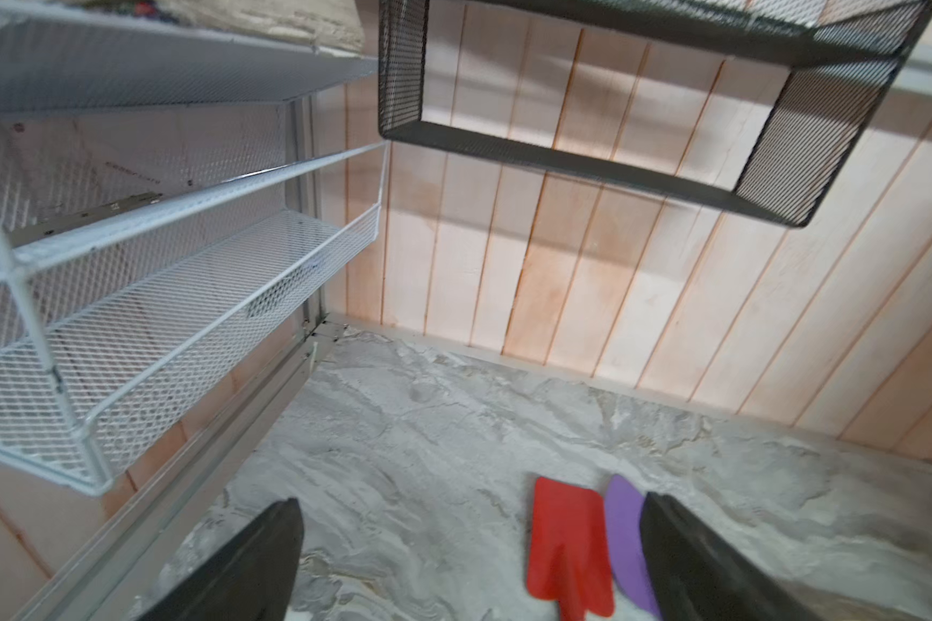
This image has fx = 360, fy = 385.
Starting from the current fingertip position, how should the arm move in the gripper frame to reach the red shovel seen at <564, 534>? Answer in a sentence.
=> It's 7.9 cm to the right, 21.2 cm down and 12.9 cm forward.
